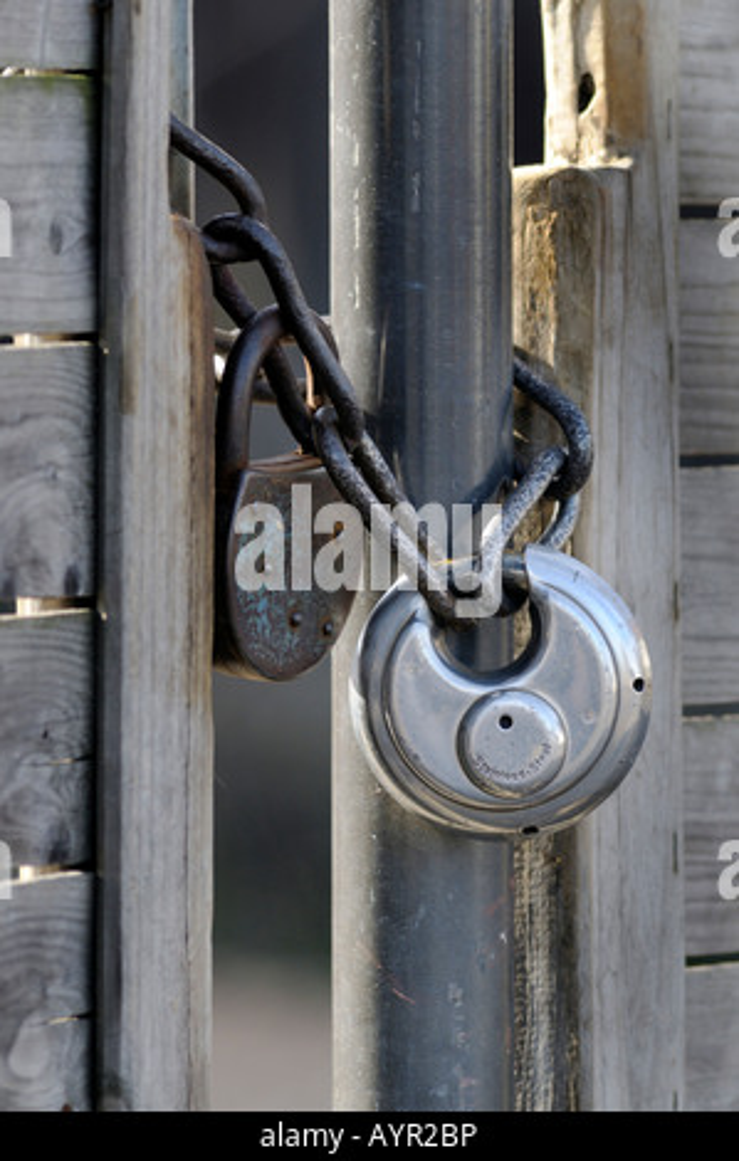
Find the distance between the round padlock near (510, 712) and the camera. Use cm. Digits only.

67

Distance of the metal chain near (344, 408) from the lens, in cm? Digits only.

68

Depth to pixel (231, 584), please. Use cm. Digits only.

69

